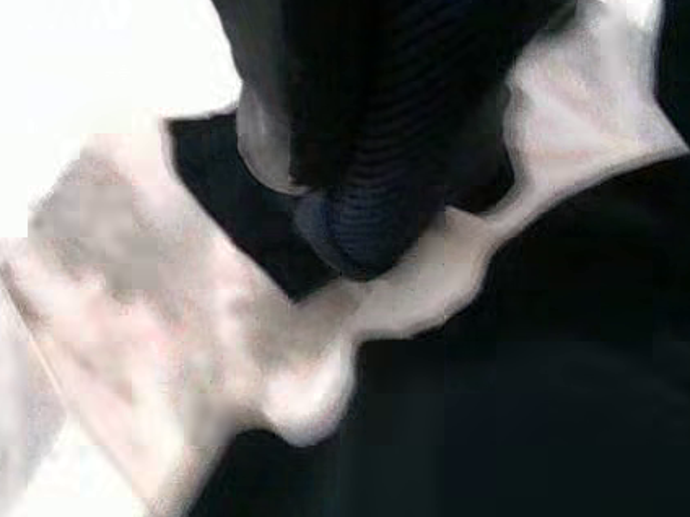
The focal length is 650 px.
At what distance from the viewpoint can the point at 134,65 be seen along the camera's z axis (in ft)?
2.011

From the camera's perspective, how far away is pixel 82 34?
608 millimetres

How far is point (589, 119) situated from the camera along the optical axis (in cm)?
63.3

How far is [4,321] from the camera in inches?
25.16

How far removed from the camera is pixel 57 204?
62.6cm

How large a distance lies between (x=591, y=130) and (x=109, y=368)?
53.1 centimetres

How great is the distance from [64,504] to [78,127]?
380 mm

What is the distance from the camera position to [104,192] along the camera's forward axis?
0.626 metres

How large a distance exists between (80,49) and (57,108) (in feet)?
0.199

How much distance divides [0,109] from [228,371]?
0.337 m

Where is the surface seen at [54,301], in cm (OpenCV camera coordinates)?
(-28.6, 4.2, 63.8)

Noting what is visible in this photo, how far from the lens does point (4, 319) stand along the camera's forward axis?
63.9cm

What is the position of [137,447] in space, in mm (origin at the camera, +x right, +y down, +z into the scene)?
(-208, 189, 660)

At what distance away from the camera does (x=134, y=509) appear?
0.668 m

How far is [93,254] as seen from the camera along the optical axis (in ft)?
2.077

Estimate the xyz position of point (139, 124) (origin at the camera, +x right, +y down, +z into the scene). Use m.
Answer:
(-0.199, -0.130, 0.620)

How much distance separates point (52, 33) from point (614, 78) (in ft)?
1.798

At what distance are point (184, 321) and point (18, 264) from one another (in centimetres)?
17.1
